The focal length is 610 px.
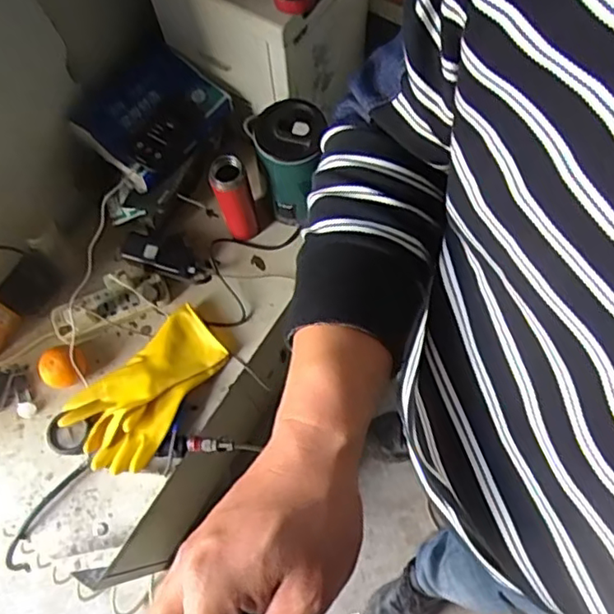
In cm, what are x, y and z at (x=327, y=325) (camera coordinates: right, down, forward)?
(1.1, 1.0, 34.1)

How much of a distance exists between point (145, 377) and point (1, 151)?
37.1 cm

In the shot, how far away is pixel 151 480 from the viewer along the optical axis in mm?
898

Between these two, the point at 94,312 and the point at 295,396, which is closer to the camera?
the point at 295,396

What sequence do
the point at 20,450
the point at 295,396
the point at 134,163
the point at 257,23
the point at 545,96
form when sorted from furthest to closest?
the point at 20,450 > the point at 134,163 > the point at 257,23 > the point at 295,396 > the point at 545,96

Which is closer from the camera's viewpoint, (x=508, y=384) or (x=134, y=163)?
(x=508, y=384)

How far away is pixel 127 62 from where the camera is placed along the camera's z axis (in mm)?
773

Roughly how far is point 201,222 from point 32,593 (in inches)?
30.62

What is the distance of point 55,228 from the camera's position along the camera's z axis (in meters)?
0.906

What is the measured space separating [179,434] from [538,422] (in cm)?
67.7

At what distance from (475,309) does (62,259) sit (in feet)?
2.413

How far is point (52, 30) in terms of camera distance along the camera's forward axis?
70.1 cm

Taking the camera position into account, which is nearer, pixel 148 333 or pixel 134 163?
pixel 134 163

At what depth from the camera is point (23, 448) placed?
914mm

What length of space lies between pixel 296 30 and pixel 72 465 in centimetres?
67.8

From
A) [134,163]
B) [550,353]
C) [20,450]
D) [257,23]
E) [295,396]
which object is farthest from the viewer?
[20,450]

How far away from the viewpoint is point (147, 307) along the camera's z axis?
93.4 centimetres

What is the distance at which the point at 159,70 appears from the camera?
0.789 m

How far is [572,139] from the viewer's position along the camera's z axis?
0.250m

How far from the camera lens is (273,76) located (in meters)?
0.787

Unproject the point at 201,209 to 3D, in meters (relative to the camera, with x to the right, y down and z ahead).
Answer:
(-0.162, -0.150, 0.935)

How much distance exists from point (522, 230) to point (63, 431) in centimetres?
78.3

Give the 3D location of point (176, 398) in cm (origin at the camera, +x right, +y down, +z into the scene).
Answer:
(-19.3, 13.6, 90.2)
